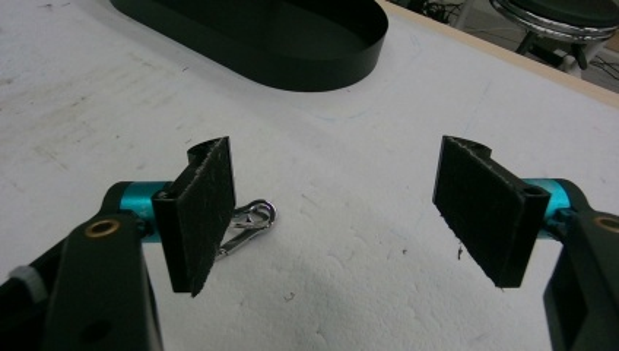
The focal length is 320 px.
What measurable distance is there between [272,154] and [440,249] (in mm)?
116

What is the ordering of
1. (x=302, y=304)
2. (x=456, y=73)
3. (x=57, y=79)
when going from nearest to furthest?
(x=302, y=304), (x=57, y=79), (x=456, y=73)

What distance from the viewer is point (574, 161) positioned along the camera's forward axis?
23.6cm

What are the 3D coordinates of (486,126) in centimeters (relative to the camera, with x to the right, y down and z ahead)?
(14.1, -3.8, 25.0)

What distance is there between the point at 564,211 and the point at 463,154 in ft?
0.093

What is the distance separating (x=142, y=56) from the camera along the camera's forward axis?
25.8cm

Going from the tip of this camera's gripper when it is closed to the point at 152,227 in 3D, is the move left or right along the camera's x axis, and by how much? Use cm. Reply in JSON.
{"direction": "left", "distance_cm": 4.9}

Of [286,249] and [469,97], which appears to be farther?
[469,97]

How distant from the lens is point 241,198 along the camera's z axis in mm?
184

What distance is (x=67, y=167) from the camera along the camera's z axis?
0.184m

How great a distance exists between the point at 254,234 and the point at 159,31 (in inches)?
8.62

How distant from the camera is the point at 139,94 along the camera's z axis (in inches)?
9.04

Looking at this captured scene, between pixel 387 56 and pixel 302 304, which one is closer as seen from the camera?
pixel 302 304

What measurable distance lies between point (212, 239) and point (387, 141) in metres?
0.164

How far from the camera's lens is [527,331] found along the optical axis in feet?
0.506

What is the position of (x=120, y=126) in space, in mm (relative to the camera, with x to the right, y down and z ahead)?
(-124, -32, 208)

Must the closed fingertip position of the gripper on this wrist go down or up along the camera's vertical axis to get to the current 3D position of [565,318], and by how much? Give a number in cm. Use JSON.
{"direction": "down", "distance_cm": 2.3}

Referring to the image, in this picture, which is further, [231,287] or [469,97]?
[469,97]

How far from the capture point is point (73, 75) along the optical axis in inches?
9.23

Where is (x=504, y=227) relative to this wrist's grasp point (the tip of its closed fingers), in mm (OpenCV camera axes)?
(39, 6, -35)

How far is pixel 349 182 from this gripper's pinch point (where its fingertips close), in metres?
0.089

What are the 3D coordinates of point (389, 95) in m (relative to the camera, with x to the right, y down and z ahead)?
(0.066, -0.065, 0.261)

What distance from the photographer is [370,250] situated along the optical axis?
17.2 centimetres

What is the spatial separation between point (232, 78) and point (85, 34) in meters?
0.138

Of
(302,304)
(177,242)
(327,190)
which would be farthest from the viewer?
(327,190)

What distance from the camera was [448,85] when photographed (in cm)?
28.0

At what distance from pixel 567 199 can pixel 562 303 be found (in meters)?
0.027
